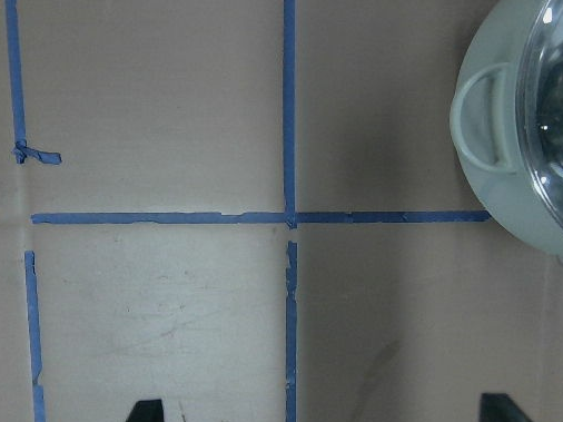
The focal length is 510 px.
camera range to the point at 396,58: 45.0 centimeters
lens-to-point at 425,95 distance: 45.4 centimeters
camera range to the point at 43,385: 48.2 centimeters
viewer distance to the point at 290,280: 47.2 centimeters
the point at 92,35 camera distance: 44.5 centimeters
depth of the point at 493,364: 48.2 centimeters
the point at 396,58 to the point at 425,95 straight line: 4.1 centimeters
